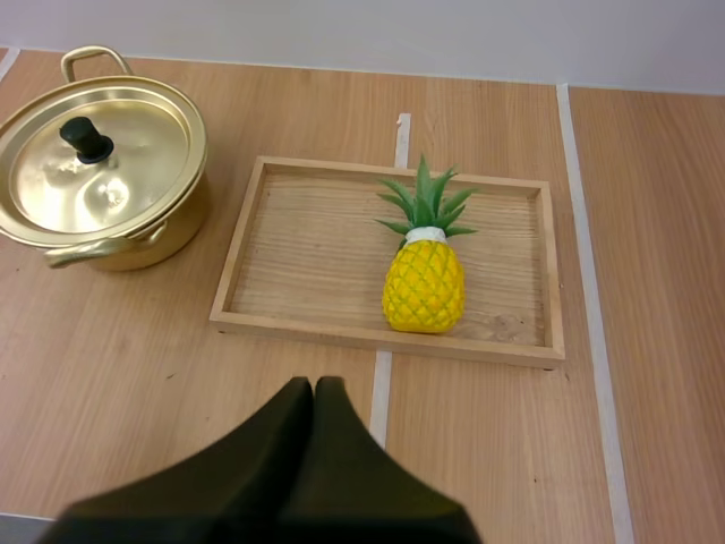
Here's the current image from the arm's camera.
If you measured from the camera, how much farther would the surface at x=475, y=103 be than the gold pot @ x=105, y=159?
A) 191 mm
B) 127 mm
B
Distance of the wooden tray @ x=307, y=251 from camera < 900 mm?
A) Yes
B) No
A
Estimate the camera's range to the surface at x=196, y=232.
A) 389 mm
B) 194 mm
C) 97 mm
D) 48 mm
A
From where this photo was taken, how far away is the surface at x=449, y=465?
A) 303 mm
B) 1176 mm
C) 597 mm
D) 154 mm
A
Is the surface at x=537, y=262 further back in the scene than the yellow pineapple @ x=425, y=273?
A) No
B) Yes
B
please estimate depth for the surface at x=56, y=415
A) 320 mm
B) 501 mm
A
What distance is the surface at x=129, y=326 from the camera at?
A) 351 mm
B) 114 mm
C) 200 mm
A
